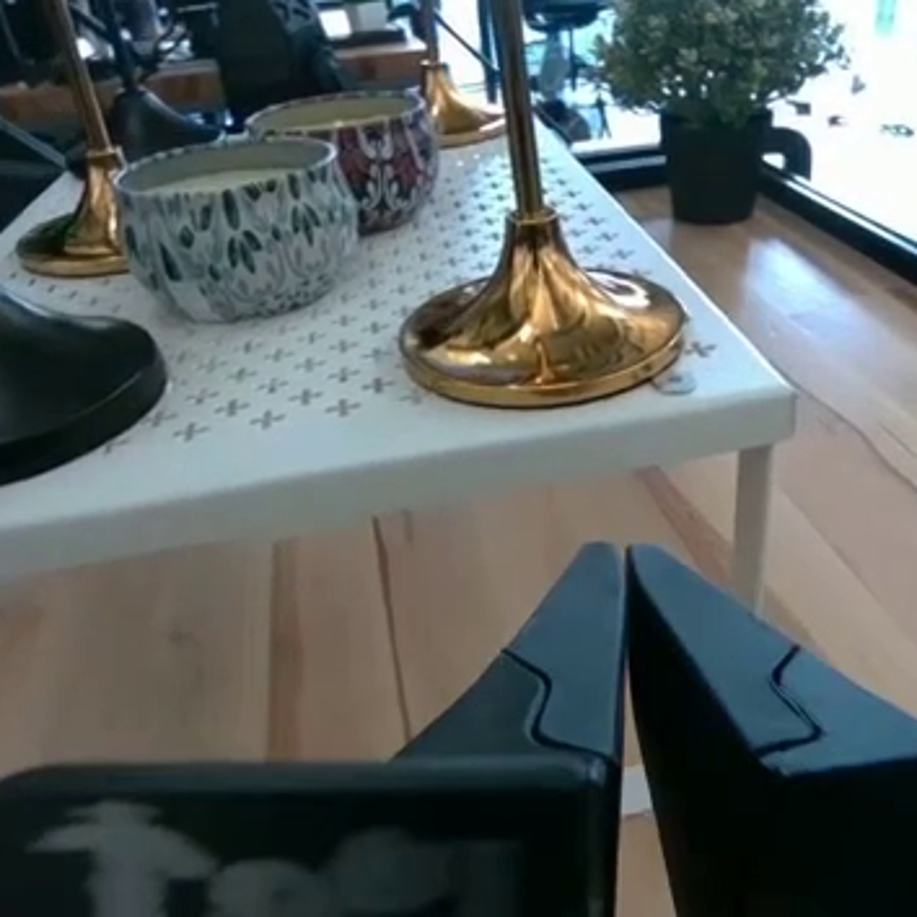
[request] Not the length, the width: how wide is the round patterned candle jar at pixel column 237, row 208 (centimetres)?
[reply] About 5.6 cm across.
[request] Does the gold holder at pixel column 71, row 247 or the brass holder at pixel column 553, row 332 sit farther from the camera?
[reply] That's the gold holder.
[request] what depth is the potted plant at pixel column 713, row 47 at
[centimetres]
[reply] I'd say 55.6 cm.
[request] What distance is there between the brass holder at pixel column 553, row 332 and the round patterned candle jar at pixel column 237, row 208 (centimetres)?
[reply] 8.3 cm or so.
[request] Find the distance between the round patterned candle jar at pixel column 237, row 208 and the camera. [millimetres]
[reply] Close to 196 mm.
